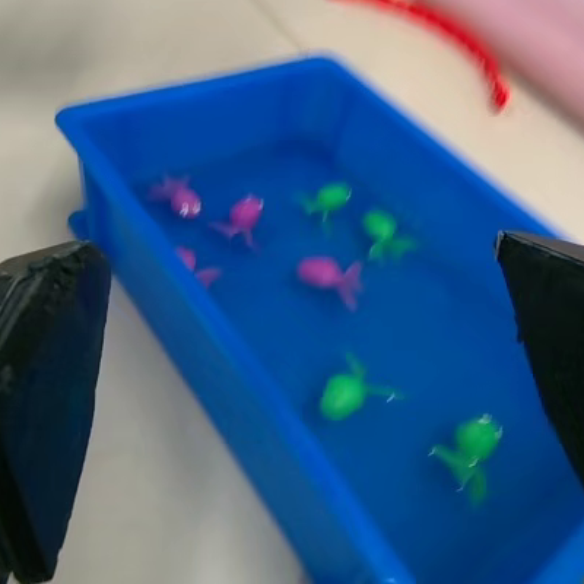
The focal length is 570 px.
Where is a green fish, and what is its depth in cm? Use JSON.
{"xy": [478, 437], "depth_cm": 24.3}
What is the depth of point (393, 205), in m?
0.336
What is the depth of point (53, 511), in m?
0.068
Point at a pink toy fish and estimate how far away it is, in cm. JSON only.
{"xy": [323, 273], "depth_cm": 30.7}
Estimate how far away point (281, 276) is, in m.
0.308
